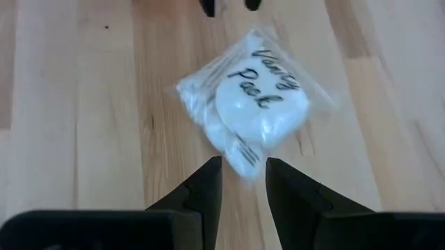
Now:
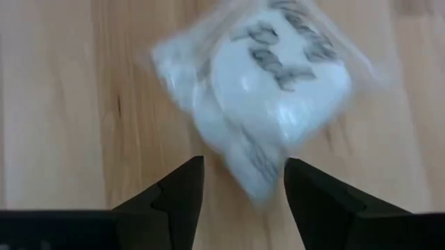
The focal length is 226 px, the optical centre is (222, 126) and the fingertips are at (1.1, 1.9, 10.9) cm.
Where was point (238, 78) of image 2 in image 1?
[233, 101]
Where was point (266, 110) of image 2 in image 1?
[251, 121]
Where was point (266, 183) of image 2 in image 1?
[252, 168]
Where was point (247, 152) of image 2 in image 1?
[240, 148]
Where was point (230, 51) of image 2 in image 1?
[227, 85]
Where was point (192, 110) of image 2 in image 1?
[203, 123]
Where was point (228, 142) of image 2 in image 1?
[227, 143]
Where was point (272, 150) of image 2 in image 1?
[256, 147]
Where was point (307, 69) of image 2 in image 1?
[277, 94]
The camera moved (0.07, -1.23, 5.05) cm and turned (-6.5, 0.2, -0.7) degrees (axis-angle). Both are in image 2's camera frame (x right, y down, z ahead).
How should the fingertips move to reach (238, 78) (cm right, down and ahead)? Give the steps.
In image 1: (233, 101)
Lens distortion: small
Without the rotation = (233, 101) rotated by (6.5, -0.2, 0.7) degrees = (233, 75)
Shift in x = 233 − 238 = -5 px, too small to triangulate
Depth by eye ≈ 9.4 cm
Right of the camera = (x − centre x) × depth / focal length = (238 − 222) × 9.4 / 226 = 0.7 cm
Down from the camera = (y − centre y) × depth / focal length = (78 − 126) × 9.4 / 226 = -2.0 cm
From the fingertips = (right, down, depth) − fingertips = (0.7, -2.0, 9.4) − (1.1, 1.9, 10.9) = (-0.4, -3.9, -1.5) cm
Between the fingers? no
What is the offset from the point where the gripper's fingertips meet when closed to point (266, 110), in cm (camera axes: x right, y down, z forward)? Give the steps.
In image 1: (251, 121)
Lens distortion: small
Without the rotation = (251, 121) rotated by (6.5, -0.2, 0.7) degrees = (251, 96)
Shift in x = 251 − 266 = -15 px
Pixels from centre = 251 − 222 = 29 px
Depth = (focal length × move right − pixels from centre × move ahead) / shift = (226 × 0.07 − 29 × 5.05) / (-15) = (15.82 − 146.45) / (-15) = -130.63 / (-15) = 8.7 cm
Right of the camera = (x − centre x) × depth / focal length = (266 − 222) × 8.7 / 226 = 1.7 cm
Down from the camera = (y − centre y) × depth / focal length = (110 − 126) × 8.7 / 226 = -0.6 cm
From the fingertips = (right, down, depth) − fingertips = (1.7, -0.6, 8.7) − (1.1, 1.9, 10.9) = (0.6, -2.5, -2.2) cm
Between the fingers? no
